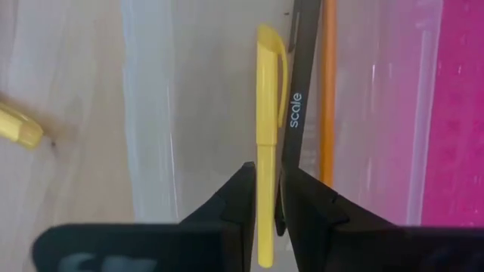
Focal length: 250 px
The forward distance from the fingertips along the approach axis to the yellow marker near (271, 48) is 3.4 centimetres.
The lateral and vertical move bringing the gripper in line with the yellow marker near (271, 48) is 0.4 centimetres to the right and 5.3 centimetres up.
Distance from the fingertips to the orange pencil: 8.6 centimetres.
